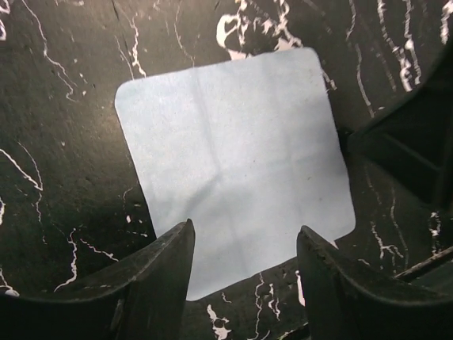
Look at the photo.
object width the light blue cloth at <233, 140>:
138 mm
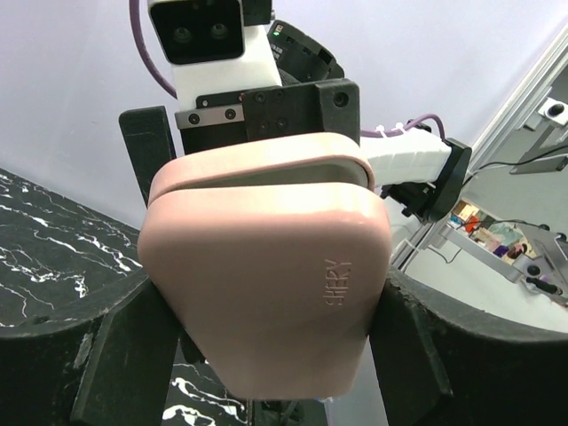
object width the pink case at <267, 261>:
66 mm
